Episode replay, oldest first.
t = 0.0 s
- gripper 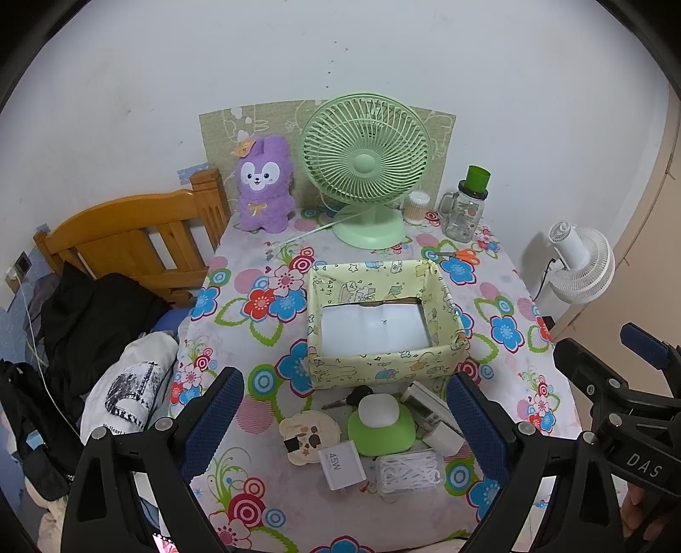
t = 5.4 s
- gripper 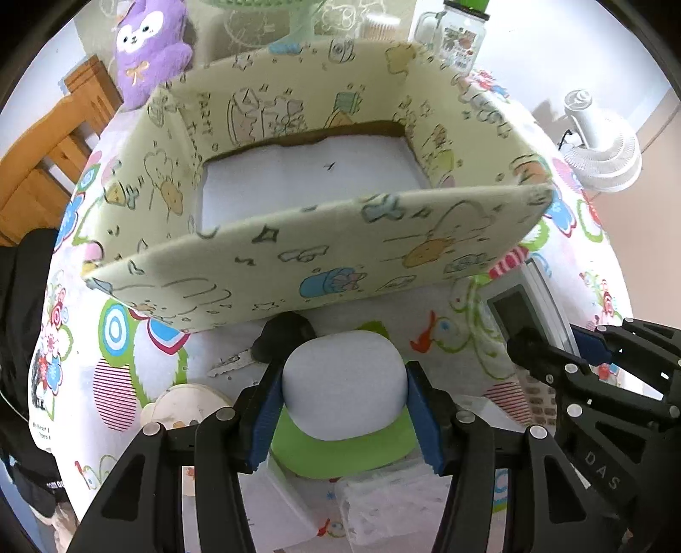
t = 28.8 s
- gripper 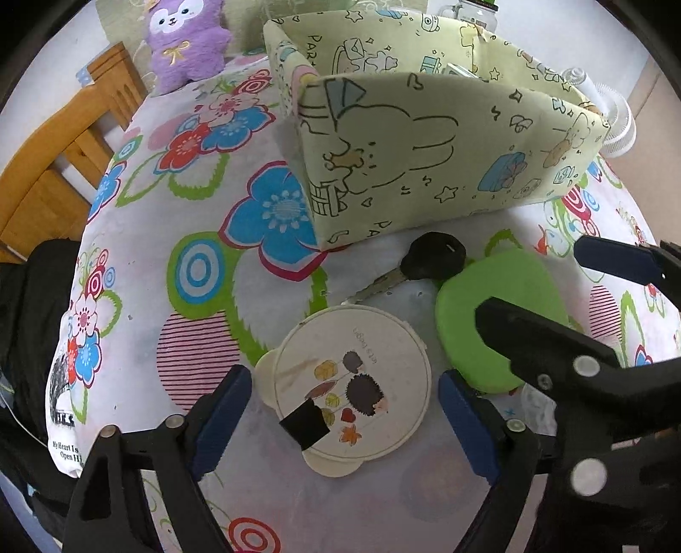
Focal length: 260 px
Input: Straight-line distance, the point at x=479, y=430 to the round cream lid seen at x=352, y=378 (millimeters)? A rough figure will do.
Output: 62 millimeters
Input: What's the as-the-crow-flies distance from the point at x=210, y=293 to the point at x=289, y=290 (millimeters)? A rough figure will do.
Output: 48 millimeters
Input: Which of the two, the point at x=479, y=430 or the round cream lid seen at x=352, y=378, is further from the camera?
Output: The round cream lid seen at x=352, y=378
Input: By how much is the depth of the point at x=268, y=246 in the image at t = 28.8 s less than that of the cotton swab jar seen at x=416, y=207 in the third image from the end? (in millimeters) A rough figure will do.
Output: 453 millimeters
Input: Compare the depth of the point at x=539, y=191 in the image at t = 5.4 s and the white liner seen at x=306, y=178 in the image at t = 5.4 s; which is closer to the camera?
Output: The point at x=539, y=191 in the image at t = 5.4 s
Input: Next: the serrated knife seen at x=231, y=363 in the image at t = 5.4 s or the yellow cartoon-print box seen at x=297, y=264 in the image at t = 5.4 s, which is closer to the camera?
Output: The yellow cartoon-print box
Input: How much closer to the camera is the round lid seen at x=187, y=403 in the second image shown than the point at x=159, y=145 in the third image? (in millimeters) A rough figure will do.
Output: 60 millimeters
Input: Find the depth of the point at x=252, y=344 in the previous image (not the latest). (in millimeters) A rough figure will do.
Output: 155 millimeters
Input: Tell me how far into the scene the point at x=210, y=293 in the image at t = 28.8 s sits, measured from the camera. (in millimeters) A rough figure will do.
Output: 138 millimeters
